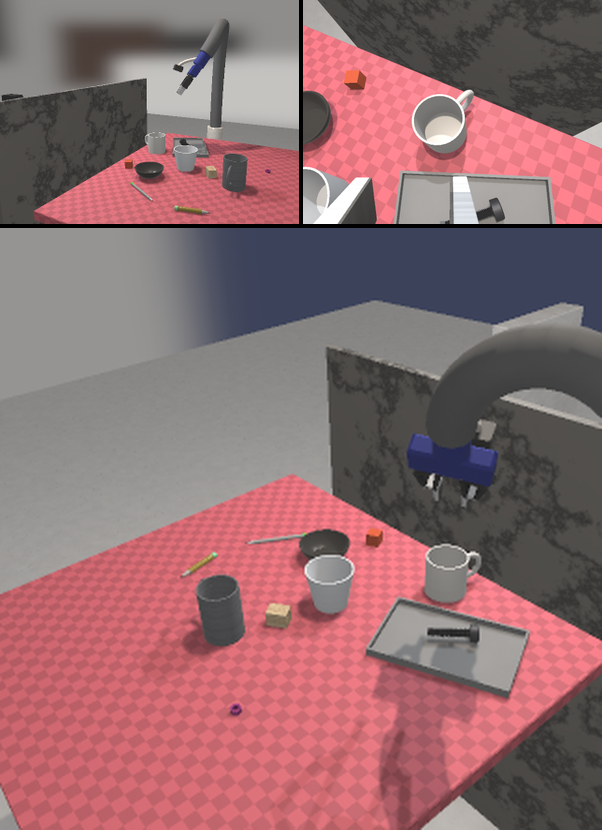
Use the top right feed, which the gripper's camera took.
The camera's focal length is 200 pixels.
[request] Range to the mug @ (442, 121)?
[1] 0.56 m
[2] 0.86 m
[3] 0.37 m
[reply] 3
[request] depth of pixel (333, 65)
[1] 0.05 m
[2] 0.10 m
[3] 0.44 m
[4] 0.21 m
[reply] 3
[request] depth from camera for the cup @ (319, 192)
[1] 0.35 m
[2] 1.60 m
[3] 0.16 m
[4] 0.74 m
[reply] 1
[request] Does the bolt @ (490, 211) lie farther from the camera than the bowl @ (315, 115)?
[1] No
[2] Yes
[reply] 1
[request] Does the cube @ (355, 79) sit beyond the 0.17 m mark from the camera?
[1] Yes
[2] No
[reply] 1
